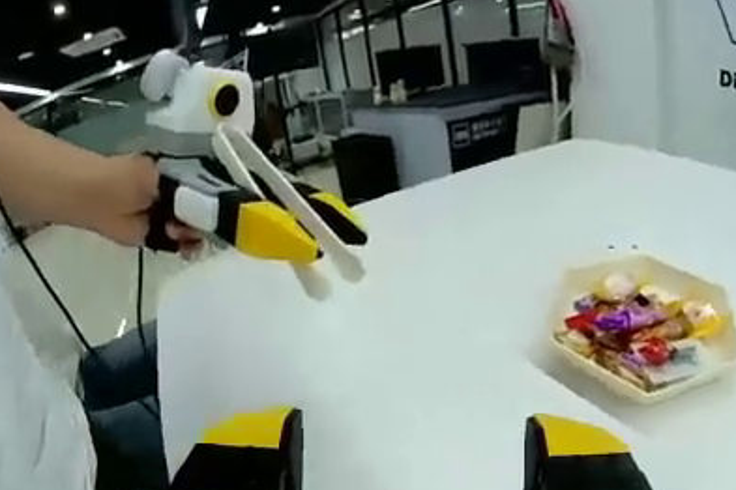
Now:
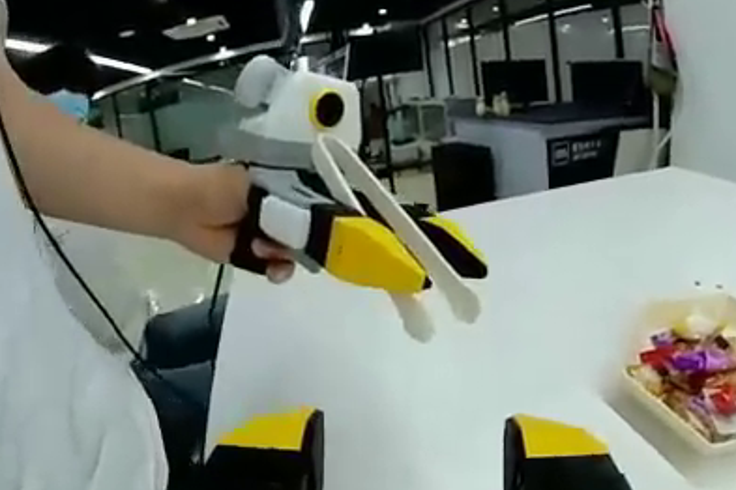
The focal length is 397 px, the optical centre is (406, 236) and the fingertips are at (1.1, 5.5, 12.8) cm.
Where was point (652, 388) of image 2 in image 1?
[581, 350]
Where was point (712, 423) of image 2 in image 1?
[645, 374]
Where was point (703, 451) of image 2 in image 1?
[639, 401]
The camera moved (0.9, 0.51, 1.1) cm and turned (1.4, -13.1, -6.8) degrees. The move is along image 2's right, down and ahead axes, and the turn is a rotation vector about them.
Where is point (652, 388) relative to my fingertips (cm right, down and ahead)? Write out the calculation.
In image 1: (581, 350)
Lens distortion: too large to triangulate
Estimated depth ≈ 26.9 cm
Right of the camera ≈ 20.7 cm
Down from the camera ≈ 12.7 cm
From the fingertips = (right, down, depth) - fingertips = (20.7, 12.7, 26.9) - (1.1, 5.5, 12.8) = (19.6, 7.2, 14.1) cm
If I closed now, would that point be between the fingertips? no
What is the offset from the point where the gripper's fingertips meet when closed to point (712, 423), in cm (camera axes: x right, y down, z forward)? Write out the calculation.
In image 1: (645, 374)
Lens distortion: too large to triangulate
Estimated depth ≈ 20.7 cm
Right of the camera ≈ 23.2 cm
Down from the camera ≈ 14.1 cm
From the fingertips = (right, down, depth) - fingertips = (23.2, 14.1, 20.7) - (1.1, 5.5, 12.8) = (22.1, 8.6, 7.9) cm
If I closed now, would that point be between the fingertips? no
